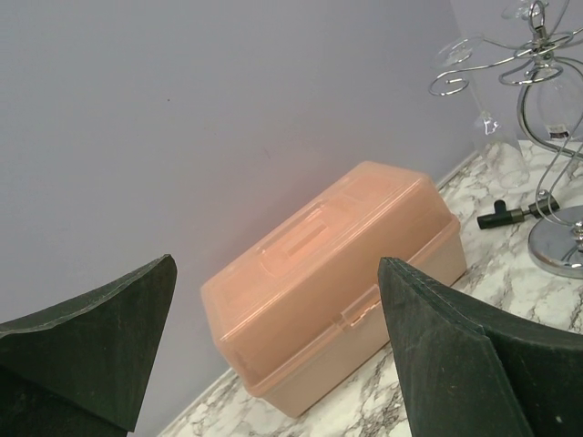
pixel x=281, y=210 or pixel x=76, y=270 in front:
Pixel x=76, y=270.
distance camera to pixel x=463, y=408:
7.9 cm.
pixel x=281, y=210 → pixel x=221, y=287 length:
20.4 cm.
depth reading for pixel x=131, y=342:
10.7 cm.
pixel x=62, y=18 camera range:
50.5 cm.
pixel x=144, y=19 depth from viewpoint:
54.6 cm.
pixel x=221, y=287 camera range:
59.9 cm.
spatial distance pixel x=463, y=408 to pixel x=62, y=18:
65.5 cm.
